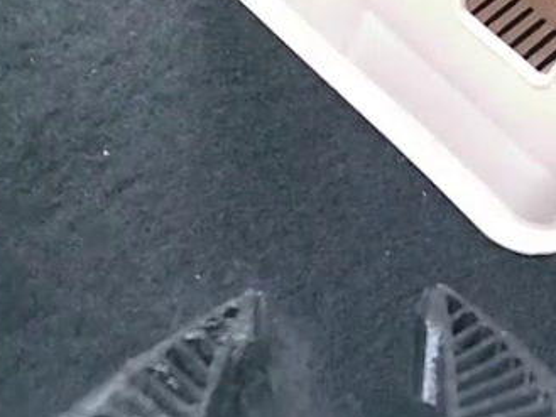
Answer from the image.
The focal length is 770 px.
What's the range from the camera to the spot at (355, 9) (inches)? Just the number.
7.2
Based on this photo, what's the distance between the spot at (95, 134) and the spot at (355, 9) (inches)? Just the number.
2.8
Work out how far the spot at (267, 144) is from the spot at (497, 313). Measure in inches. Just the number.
2.7
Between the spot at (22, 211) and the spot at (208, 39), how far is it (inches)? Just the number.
2.5
